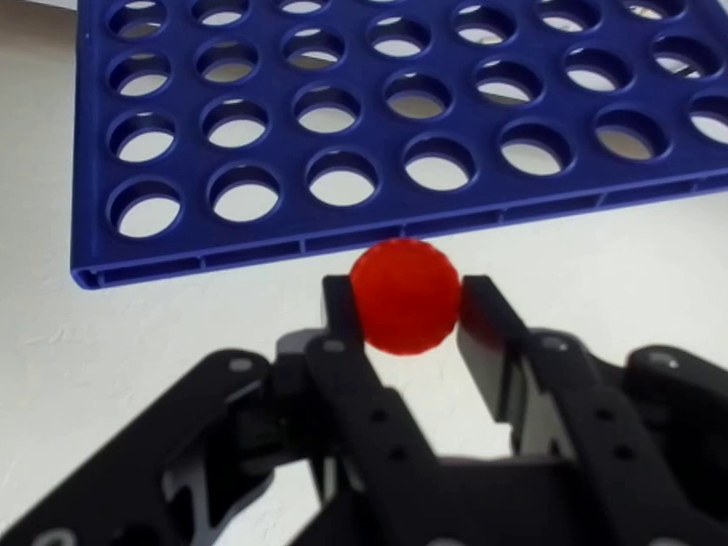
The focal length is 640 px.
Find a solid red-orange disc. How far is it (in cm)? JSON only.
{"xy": [406, 282], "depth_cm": 16.1}
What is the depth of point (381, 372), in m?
0.445
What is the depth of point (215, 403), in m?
0.107
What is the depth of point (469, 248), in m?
0.545
